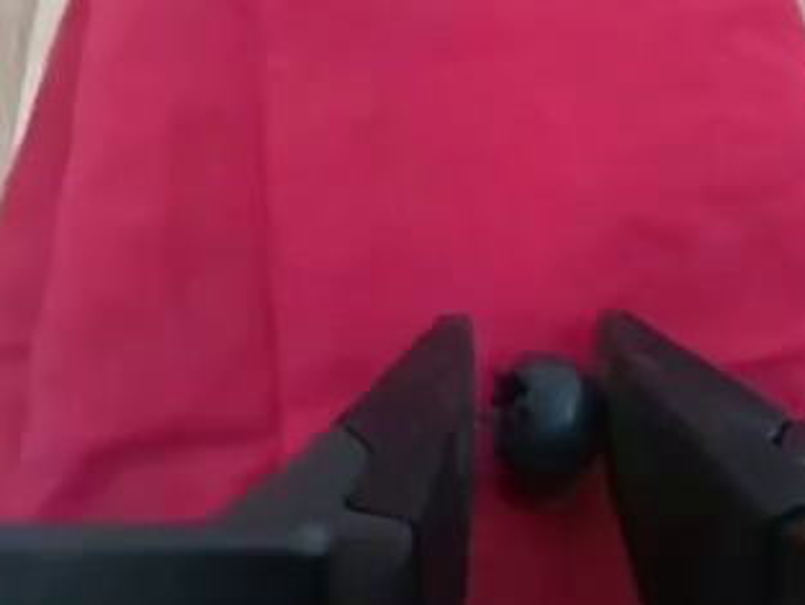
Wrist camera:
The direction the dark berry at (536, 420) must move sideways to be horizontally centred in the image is left.
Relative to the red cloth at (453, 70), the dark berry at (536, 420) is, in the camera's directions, 0 in right, 2 in down and 1 in back.
